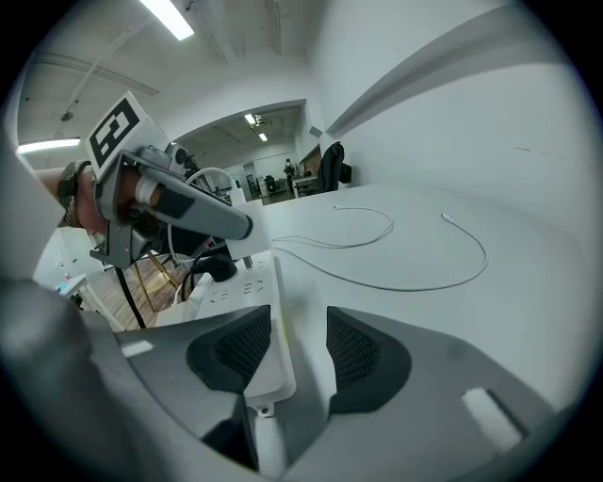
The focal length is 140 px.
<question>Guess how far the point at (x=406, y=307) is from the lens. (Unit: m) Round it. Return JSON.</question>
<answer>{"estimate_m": 0.12}</answer>
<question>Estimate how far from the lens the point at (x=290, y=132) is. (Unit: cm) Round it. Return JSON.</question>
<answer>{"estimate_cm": 374}</answer>
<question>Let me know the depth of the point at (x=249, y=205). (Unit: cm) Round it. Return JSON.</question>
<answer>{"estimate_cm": 13}</answer>
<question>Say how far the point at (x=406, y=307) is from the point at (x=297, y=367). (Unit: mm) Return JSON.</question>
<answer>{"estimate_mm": 123}</answer>
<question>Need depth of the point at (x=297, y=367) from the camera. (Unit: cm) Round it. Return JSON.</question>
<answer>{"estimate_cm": 10}</answer>
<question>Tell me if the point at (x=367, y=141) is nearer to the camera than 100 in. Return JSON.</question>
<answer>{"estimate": true}</answer>
